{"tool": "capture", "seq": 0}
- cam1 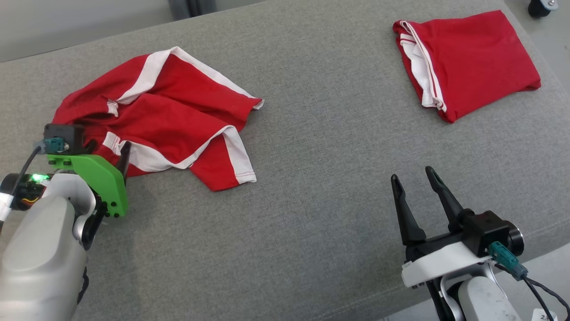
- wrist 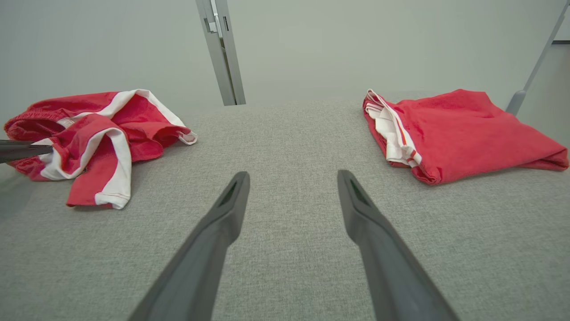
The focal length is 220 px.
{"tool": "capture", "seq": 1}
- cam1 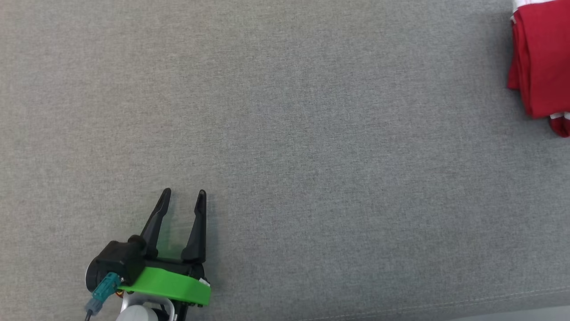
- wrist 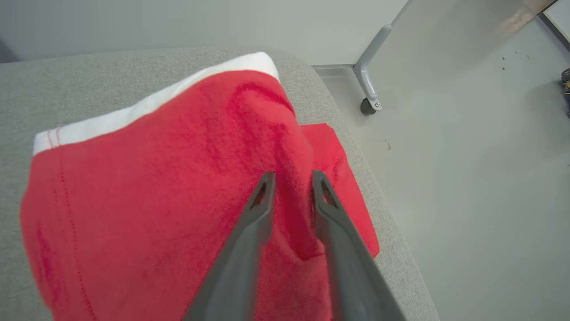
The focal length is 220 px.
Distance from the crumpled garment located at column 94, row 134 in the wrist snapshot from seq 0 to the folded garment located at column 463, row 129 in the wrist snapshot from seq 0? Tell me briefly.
Straight line: 42.2 cm.
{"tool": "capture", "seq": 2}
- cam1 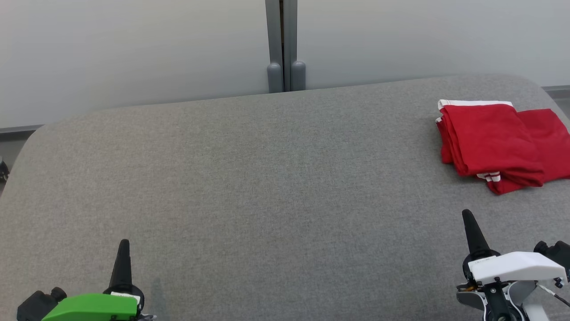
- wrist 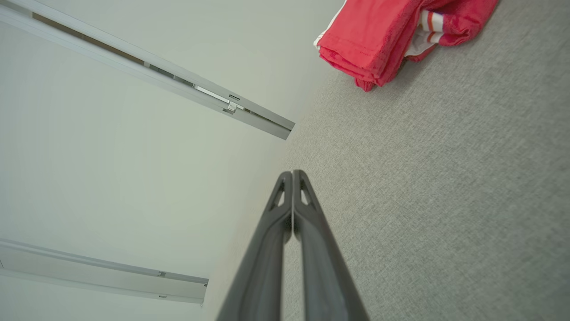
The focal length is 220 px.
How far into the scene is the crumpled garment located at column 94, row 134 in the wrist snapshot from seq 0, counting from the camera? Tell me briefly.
Somewhere near 23.5 cm.
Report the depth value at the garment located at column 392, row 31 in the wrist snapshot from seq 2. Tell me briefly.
Roughly 17.2 cm.
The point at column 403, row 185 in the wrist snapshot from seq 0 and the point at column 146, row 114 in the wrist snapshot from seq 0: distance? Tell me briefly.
Best guess: 38.6 cm.
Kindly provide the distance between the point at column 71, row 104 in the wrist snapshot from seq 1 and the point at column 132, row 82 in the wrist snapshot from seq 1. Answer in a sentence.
My estimate is 5.6 cm.
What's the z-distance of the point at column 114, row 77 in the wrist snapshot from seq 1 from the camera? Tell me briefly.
Somewhere near 21.5 cm.
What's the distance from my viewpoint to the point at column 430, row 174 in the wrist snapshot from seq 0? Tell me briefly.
Roughly 20.9 cm.
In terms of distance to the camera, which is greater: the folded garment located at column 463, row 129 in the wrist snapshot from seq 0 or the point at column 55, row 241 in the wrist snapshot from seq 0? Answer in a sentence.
The folded garment located at column 463, row 129 in the wrist snapshot from seq 0 is deeper.
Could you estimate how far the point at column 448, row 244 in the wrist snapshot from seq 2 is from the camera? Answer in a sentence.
I'd estimate 13.6 cm.
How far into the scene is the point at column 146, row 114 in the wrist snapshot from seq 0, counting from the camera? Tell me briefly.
Maybe 35.5 cm.
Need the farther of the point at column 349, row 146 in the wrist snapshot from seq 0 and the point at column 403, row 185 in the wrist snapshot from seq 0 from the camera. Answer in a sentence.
The point at column 349, row 146 in the wrist snapshot from seq 0 sits farther back.
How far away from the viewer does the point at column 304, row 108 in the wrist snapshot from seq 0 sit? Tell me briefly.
Depth: 39.0 cm.
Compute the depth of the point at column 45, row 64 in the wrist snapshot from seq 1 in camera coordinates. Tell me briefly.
19.9 cm from the camera.
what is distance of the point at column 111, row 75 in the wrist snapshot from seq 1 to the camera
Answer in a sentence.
The depth is 21.5 cm.
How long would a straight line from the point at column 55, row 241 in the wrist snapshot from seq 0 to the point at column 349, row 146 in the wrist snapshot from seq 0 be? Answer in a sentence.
I'd say 32.7 cm.
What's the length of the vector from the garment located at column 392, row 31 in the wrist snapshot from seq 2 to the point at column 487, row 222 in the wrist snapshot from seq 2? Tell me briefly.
Just about 15.1 cm.
